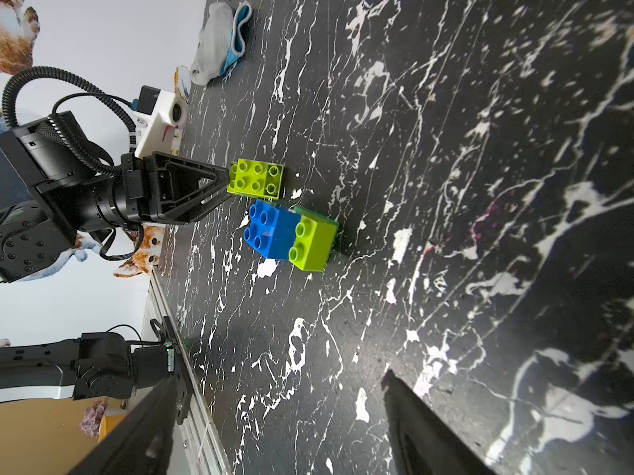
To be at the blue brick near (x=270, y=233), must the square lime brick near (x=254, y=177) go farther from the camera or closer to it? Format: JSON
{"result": "closer"}

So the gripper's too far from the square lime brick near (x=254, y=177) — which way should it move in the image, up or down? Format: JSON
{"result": "up"}

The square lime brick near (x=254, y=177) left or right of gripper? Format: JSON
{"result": "left"}

